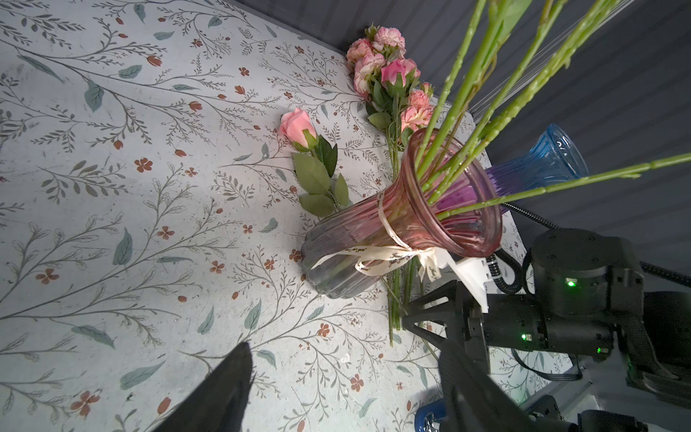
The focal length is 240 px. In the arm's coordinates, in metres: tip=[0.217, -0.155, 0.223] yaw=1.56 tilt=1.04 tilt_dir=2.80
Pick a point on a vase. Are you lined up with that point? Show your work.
Vase: pixel (469, 234)
Where the gripper would land if lowered vertically: (246, 355)
Error right in the image ≈ 0.118 m
Error up in the image ≈ 0.077 m
Image right, in the arm's axes = (cos(yaw), sin(yaw)) = (cos(1.56), sin(1.56)) = (0.011, 1.000)
Image up, in the arm's axes = (-sin(yaw), cos(yaw)) = (-1.000, 0.011)
Move = error right × image right + error up × image up = 0.118 × (0.011, 1.000) + 0.077 × (-1.000, 0.011) = (-0.076, 0.119) m
Goal = tip + move = (0.217, -0.155) + (-0.076, 0.119) = (0.141, -0.036) m
Distance to move = √((-0.076)² + 0.119²) = 0.141 m
Lined up (within 0.02 m)? 0.141 ≥ 0.02, so no
